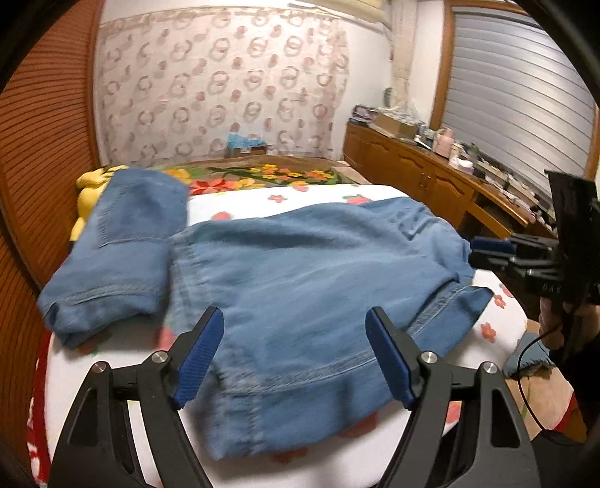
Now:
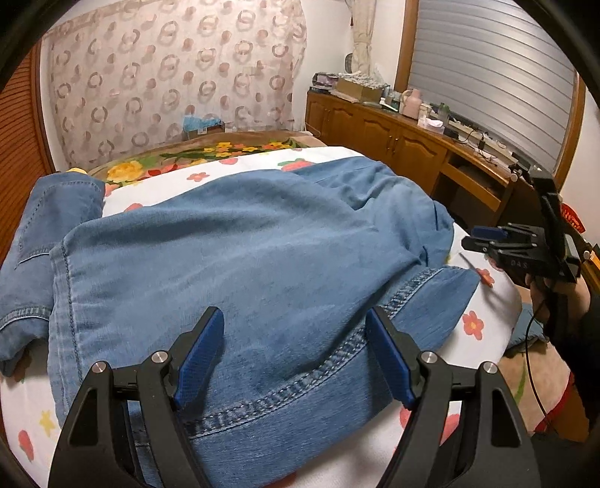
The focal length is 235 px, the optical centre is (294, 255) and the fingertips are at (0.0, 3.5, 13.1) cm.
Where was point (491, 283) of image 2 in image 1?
[503, 306]
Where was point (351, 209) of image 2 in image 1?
[407, 240]
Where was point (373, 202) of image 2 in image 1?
[418, 236]
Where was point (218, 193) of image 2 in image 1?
[313, 217]
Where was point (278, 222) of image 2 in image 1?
[359, 245]
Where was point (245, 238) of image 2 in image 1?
[338, 254]
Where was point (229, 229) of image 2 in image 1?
[326, 246]
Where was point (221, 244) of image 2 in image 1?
[321, 256]
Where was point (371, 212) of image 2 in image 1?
[419, 244]
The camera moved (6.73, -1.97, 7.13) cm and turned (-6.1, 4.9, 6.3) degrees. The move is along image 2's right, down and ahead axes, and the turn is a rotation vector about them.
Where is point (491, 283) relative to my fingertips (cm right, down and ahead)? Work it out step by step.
Match in image 1: (503, 306)
Lens distortion: too large to triangulate
Depth by eye ≈ 21.3 cm
Right of the camera ≈ 24.4 cm
Down from the camera ≈ 3.6 cm
From the fingertips = (right, down, depth) − fingertips = (24.4, 3.6, 21.3) − (0.0, 3.5, 13.1) = (24.4, 0.1, 8.2) cm
Is that point where the fingertips would close? no
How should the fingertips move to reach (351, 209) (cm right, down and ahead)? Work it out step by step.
Match in image 1: (407, 240)
Lens distortion: too large to triangulate
Depth by eye ≈ 22.5 cm
Right of the camera ≈ 5.6 cm
Down from the camera ≈ -4.6 cm
From the fingertips = (right, down, depth) − fingertips = (5.6, -4.6, 22.5) − (0.0, 3.5, 13.1) = (5.6, -8.1, 9.4) cm
Is that point where the fingertips would close? no
